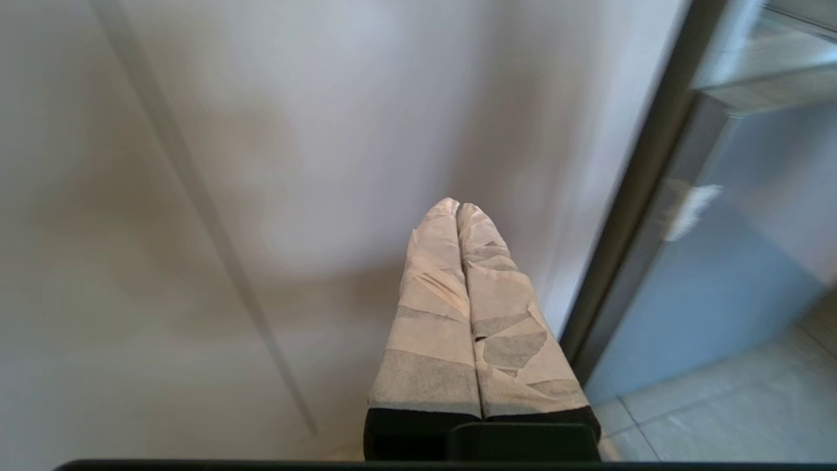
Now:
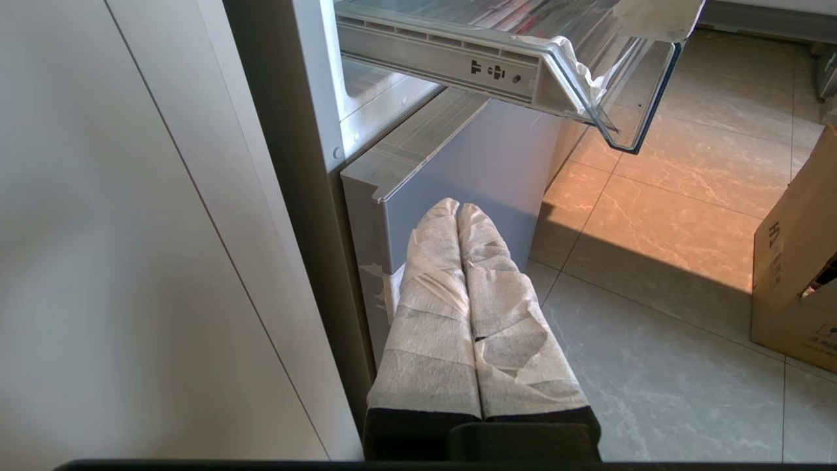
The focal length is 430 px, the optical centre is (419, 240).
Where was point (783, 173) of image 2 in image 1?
out of view
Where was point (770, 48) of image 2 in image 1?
out of view
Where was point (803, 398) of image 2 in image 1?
out of view
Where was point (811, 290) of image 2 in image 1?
out of view
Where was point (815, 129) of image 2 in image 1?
out of view
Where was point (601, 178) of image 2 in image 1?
hidden
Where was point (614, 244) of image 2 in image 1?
hidden
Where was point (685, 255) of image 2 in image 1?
hidden
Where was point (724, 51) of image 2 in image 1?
out of view
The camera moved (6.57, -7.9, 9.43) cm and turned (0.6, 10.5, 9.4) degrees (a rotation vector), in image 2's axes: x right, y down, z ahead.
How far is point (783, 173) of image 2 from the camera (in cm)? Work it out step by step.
Same point in image 1: out of view, so can't triangulate
Depth: about 167.3 cm
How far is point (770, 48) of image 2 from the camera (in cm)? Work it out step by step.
Same point in image 1: out of view, so can't triangulate
Depth: about 243.6 cm
